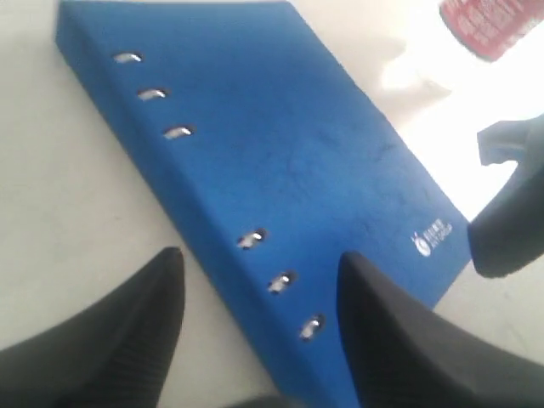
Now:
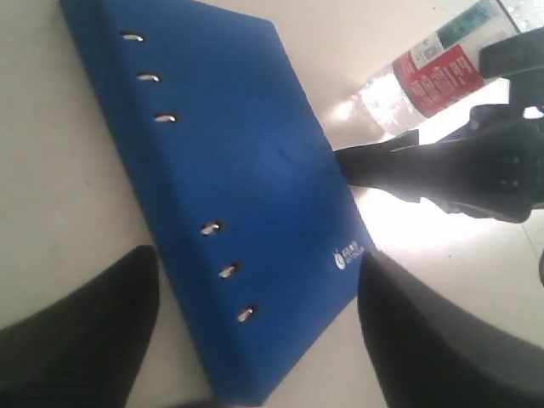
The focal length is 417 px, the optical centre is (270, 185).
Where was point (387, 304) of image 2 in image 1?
on the gripper
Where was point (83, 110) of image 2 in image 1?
[102, 147]
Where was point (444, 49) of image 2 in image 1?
out of view
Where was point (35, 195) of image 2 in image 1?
[67, 242]
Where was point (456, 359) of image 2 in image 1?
on the gripper
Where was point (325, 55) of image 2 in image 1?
[357, 21]
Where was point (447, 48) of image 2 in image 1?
out of view
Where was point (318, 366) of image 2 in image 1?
hidden
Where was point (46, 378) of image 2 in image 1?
on the gripper
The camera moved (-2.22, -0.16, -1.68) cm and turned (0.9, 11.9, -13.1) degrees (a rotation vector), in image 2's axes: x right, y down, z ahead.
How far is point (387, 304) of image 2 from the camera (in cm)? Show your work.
Match in image 1: it moves with the camera, so can't triangulate
Depth by eye ~ 10.1 cm
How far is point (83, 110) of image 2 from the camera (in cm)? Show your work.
Match in image 1: (102, 147)
Lens distortion: small
Corrected for the turn = (102, 147) rotated by (-0.9, -11.9, 13.1) degrees = (6, 98)
Shift in x = 6 - 83 = -77 px
Pixels from centre = 6 - 270 = -264 px
Depth = (focal length * move right - pixels from centre * move ahead) / shift = (417 * (-2.22) - (-264) * (-1.68)) / (-77) = (-925.74 - 443.52) / (-77) = -1369.26 / (-77) = 17.8 cm
